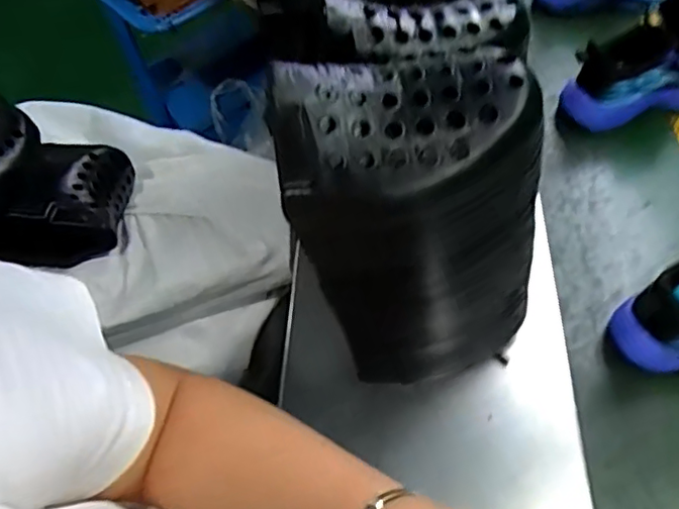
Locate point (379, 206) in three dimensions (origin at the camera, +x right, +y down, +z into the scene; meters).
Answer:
(0.022, -0.026, 0.329)

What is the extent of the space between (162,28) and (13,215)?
0.69 m

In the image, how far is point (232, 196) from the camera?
63.3cm

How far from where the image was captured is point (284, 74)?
1.006 feet

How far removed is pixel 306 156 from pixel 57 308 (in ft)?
0.48

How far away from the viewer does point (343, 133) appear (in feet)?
1.03

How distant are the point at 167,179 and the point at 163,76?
83.0 centimetres

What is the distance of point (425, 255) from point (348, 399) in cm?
21.0

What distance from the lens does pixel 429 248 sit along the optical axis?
361 mm

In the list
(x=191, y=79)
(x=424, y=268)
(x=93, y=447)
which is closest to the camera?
(x=93, y=447)

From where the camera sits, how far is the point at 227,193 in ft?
2.09

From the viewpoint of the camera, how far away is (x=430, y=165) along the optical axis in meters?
0.32

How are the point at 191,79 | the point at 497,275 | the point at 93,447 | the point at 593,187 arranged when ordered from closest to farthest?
1. the point at 93,447
2. the point at 497,275
3. the point at 593,187
4. the point at 191,79

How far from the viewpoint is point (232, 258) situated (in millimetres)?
579

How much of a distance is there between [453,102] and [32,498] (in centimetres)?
26.2

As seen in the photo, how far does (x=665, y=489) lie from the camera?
46.1cm

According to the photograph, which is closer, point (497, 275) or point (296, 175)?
point (296, 175)

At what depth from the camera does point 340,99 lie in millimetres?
315

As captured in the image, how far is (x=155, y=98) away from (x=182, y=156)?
84.8cm

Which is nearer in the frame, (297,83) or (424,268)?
(297,83)

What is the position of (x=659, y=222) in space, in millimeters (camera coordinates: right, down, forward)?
(314, -31, 598)

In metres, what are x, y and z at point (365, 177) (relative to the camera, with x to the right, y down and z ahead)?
(0.014, -0.041, 0.323)

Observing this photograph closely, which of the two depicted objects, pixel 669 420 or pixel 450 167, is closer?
pixel 450 167
